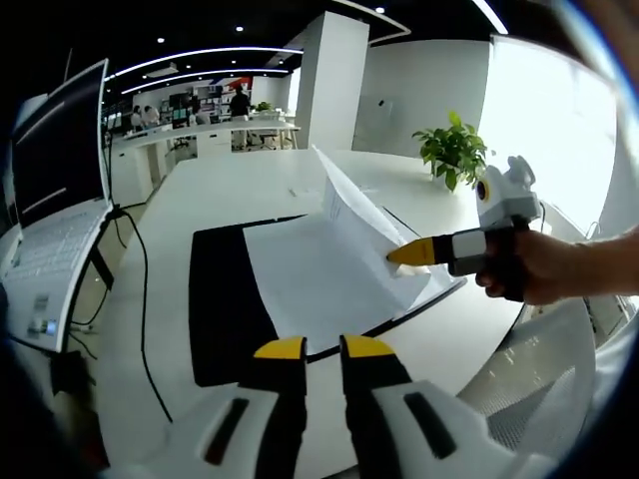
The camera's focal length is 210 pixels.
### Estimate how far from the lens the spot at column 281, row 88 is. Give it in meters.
Depth: 5.562 m.

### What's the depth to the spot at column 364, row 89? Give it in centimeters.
Approximately 306.8 cm.

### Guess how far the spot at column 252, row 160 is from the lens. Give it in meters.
0.853 m or so.

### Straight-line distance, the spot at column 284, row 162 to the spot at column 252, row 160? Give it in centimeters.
Roughly 15.0 cm in a straight line.

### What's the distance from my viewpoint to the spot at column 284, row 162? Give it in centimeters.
It's 85.1 cm away.

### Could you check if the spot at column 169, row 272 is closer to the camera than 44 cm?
yes

